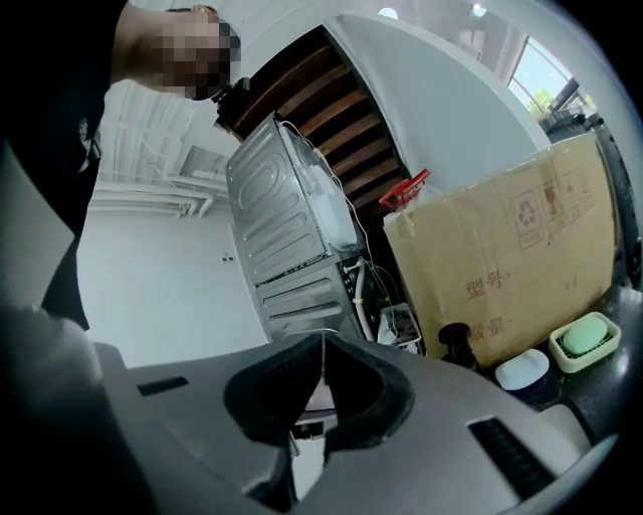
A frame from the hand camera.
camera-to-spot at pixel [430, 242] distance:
168 millimeters
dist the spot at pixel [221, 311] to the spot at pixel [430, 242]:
2247 millimeters
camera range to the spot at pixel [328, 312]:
556 millimeters
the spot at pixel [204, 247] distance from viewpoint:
1792 millimeters
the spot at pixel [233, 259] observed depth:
2121 millimeters
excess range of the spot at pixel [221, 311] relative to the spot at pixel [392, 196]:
1200 millimeters
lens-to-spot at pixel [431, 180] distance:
1199 millimeters
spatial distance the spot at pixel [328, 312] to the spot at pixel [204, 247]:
2104 millimeters
